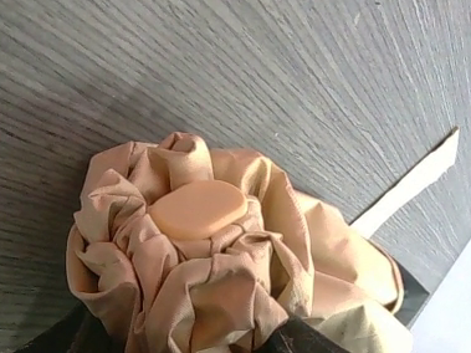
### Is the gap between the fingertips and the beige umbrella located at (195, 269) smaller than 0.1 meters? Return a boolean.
true

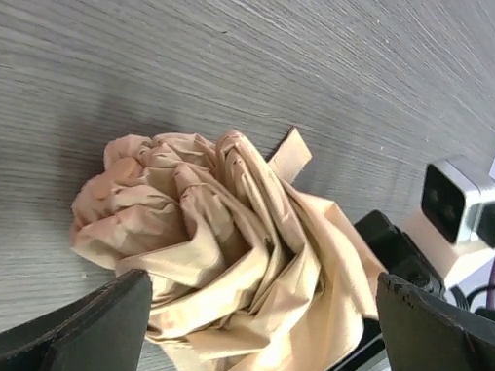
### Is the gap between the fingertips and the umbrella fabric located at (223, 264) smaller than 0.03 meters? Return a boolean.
true

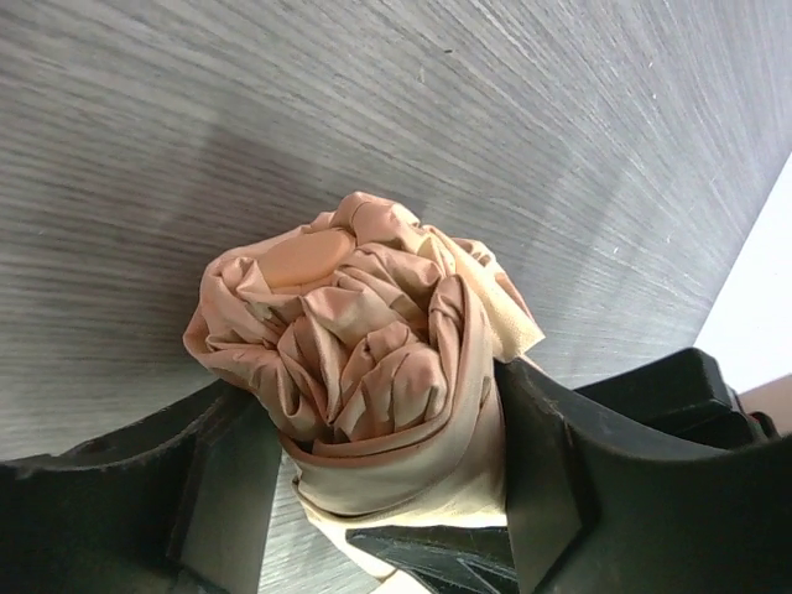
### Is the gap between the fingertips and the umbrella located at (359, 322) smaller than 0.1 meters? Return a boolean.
true

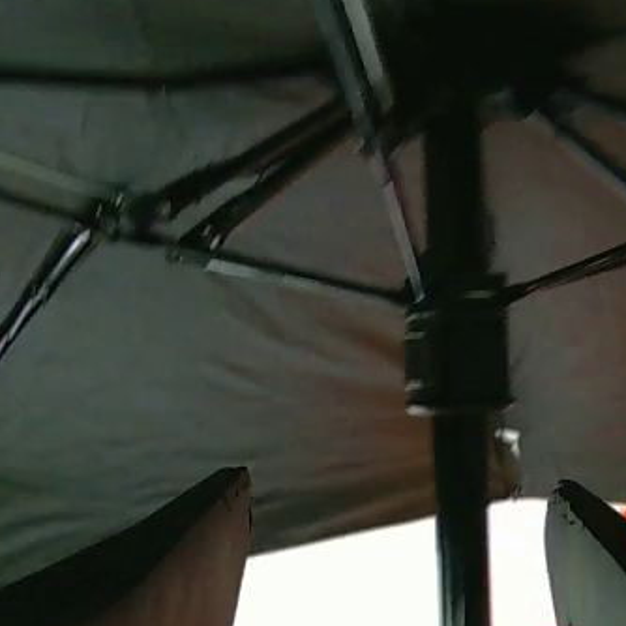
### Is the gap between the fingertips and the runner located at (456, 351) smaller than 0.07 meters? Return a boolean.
true

